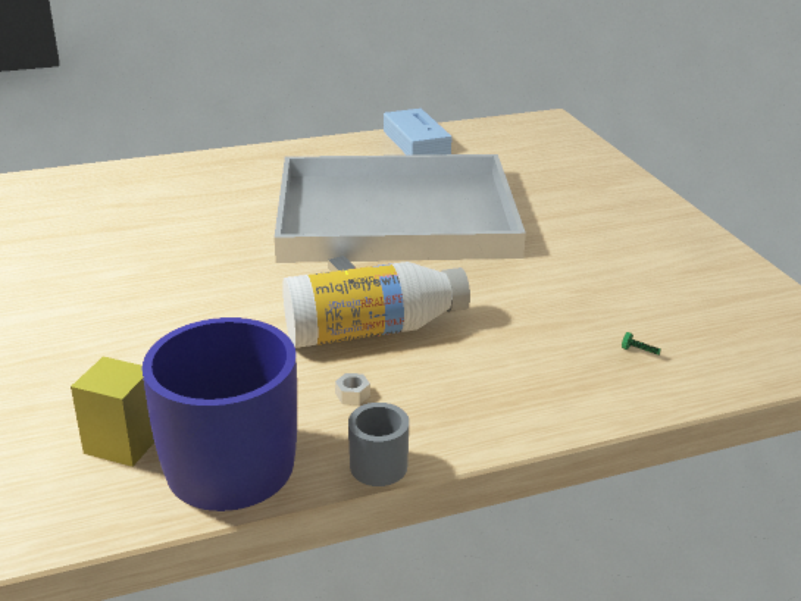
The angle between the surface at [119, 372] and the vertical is 90°.
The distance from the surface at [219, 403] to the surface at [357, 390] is 0.13 m.
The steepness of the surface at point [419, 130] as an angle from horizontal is 3°.
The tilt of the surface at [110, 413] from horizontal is 90°.
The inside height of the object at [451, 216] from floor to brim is 0.02 m.
